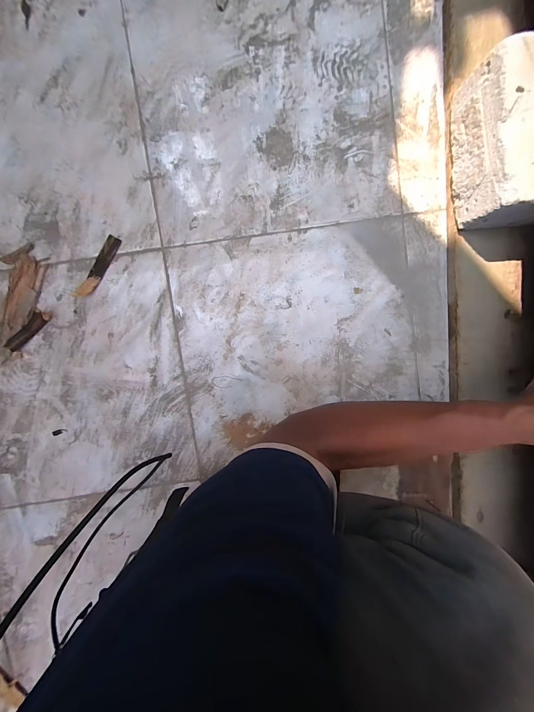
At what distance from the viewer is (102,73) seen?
0.448 metres

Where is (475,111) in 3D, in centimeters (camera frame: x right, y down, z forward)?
(28.5, -33.5, 39.8)

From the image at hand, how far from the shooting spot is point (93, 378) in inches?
19.49

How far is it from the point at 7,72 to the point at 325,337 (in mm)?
642

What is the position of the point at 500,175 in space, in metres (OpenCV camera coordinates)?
(0.297, -0.229, 0.370)

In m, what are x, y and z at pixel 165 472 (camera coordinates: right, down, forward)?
(-0.178, 0.205, 0.513)

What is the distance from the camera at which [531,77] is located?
0.352 metres

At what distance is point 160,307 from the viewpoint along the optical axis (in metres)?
0.487

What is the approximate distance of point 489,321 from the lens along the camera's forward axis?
47.5cm

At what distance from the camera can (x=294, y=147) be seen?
18.40 inches

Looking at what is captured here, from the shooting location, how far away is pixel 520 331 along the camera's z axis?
470mm

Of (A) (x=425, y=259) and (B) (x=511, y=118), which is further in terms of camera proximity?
(A) (x=425, y=259)

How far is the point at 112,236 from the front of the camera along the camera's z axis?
0.468 m

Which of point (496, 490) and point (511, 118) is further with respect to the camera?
point (496, 490)

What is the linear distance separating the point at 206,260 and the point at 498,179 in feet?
1.368

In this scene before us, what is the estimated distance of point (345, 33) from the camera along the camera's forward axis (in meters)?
0.454

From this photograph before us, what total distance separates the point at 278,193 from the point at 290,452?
0.409 m

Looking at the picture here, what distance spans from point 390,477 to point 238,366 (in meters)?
0.320

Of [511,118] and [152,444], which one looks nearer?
[511,118]

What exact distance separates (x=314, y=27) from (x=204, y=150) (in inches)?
9.93

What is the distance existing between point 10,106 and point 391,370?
0.740 meters
